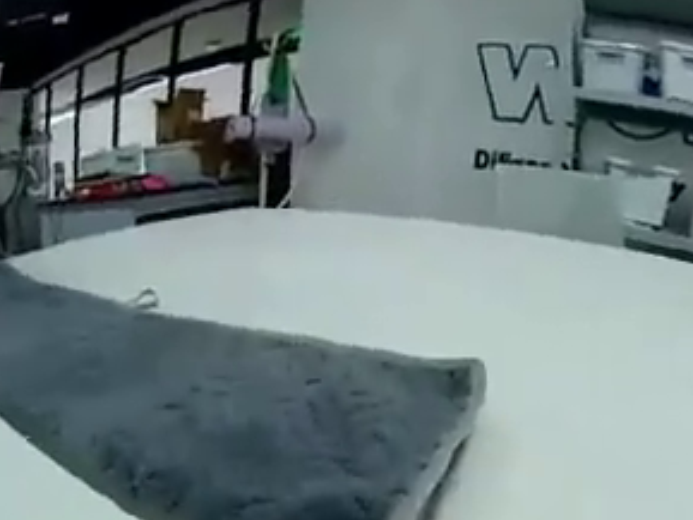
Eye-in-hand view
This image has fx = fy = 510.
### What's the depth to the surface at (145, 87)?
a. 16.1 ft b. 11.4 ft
a

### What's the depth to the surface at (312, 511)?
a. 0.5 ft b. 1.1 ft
a

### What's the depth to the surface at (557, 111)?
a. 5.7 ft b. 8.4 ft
b

